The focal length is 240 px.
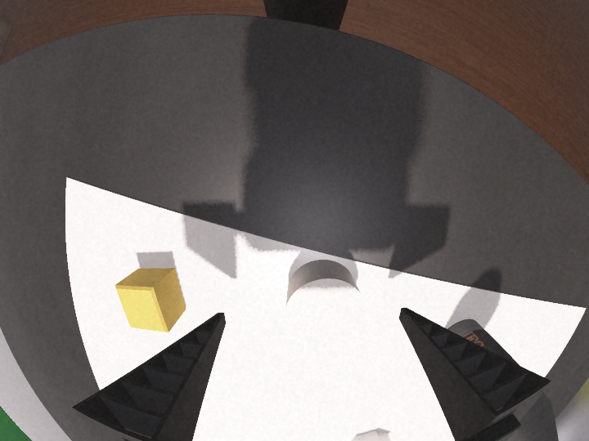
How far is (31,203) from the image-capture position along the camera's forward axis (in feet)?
0.416

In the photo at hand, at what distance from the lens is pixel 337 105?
114 millimetres

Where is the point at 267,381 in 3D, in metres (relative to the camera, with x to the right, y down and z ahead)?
(-0.020, 0.119, 0.151)

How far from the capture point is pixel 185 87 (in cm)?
11.2

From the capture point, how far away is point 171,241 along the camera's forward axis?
12.9cm

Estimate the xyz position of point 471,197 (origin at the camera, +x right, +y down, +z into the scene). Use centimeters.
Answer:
(10.9, -1.4, 12.2)

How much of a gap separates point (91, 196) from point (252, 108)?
4.85 inches

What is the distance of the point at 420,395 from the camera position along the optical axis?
0.157 meters

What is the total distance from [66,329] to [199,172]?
0.234 metres

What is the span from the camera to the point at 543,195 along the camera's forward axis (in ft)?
0.392

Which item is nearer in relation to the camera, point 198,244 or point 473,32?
point 198,244

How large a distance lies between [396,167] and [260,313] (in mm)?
113

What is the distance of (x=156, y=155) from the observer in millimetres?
120

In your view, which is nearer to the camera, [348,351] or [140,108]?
[140,108]

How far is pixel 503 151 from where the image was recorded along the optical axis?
0.115 m

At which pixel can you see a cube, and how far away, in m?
[151, 298], 0.106 m

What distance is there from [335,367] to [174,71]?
0.215 m

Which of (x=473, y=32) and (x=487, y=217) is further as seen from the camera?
(x=473, y=32)
